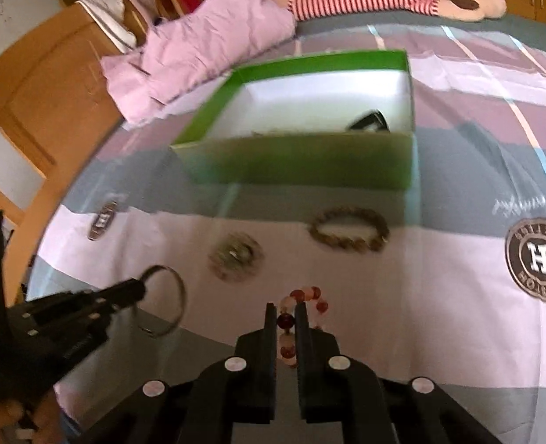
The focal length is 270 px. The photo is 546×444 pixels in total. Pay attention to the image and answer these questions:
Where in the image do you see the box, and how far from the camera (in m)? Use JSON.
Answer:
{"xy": [304, 163], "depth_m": 0.267}

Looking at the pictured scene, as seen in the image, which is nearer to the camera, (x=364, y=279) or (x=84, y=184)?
(x=364, y=279)

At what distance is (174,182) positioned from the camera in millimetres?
391

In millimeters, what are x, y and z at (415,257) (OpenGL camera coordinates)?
(121, -29, -206)

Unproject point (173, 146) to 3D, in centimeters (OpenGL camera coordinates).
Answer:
(-12.4, 9.5, -31.2)

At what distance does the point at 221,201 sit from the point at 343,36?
0.560 m

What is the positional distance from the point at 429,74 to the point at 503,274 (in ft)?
1.195

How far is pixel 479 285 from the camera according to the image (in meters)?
0.169

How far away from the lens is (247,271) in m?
0.257

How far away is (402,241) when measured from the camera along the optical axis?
21.9 centimetres

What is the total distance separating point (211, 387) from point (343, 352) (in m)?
0.154

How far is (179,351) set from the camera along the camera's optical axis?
23.1 centimetres

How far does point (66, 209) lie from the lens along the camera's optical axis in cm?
50.4

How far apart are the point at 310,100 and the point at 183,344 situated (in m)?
0.379

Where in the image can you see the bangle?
[181, 299]

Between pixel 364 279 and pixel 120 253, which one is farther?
pixel 120 253

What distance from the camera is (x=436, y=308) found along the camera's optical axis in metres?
0.176

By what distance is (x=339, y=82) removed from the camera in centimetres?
36.6

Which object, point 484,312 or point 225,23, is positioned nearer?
point 484,312
